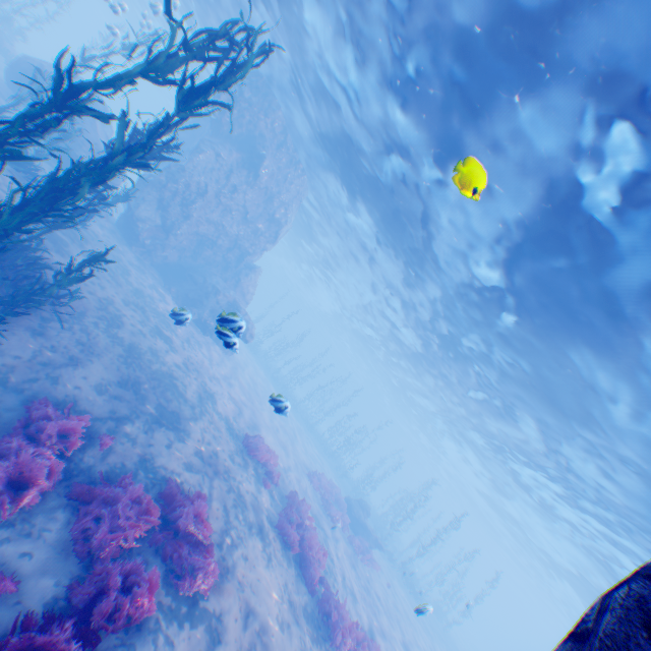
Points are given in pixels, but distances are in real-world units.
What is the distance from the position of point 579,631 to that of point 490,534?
6956 centimetres

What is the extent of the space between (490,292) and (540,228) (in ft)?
14.8

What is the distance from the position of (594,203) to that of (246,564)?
13005 mm

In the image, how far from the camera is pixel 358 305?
35.8 meters

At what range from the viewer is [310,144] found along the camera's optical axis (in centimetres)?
2069

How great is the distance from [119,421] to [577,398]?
55.9 ft

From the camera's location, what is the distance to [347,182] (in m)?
19.6

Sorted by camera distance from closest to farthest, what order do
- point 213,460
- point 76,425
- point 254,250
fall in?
point 76,425, point 213,460, point 254,250

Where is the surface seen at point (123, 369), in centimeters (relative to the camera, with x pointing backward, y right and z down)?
(-1026, -636, 139)

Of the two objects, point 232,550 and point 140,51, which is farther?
point 140,51

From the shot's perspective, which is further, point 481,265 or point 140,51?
point 140,51

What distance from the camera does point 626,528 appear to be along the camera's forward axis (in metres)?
17.1

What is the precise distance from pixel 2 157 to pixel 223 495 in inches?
375

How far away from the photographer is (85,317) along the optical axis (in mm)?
10297

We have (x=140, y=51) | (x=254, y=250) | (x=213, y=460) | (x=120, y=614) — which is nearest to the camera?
(x=120, y=614)

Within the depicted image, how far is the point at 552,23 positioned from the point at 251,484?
1547cm

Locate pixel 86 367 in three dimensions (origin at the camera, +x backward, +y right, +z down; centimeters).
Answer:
(-903, -662, 117)

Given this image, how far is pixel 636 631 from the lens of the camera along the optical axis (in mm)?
2135

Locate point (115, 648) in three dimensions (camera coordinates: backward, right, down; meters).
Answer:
(-4.74, -3.06, 4.71)

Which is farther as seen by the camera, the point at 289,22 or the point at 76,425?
the point at 289,22

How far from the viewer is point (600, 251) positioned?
9078 millimetres

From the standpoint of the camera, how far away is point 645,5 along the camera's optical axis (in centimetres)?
568

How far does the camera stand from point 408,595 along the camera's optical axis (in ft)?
85.4
